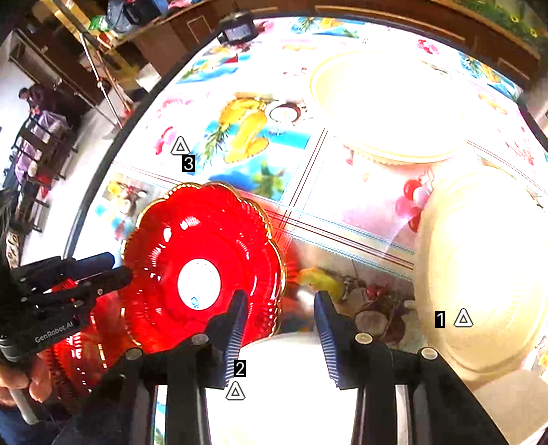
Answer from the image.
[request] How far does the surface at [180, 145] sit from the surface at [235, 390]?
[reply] It comes to 254 millimeters.
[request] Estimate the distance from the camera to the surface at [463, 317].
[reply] That's 120 millimeters.
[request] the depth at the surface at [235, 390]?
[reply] I'd say 113 millimeters.
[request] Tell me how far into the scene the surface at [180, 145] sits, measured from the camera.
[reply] The depth is 246 millimeters.
